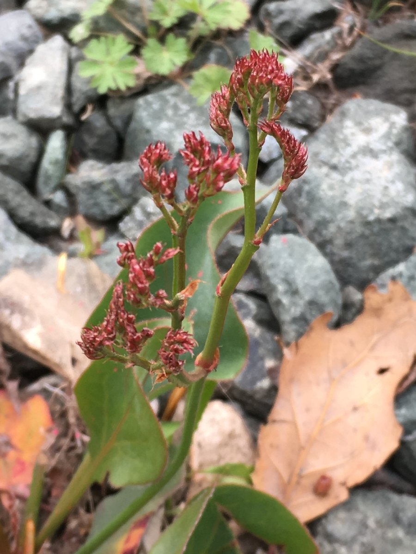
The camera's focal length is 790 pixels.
Prompt: Is the broad green leaf seen at column 203, row 270's width under 1.9 centimetres?
Response: No.

Prompt: Edge to edge, how wide is the green stem seen at column 245, row 251, in cm? Number only.
Response: 0.3

Prompt: Does the red flower cluster seen at column 113, row 330 measure less than 3 centimetres from side to side?
Response: Yes.

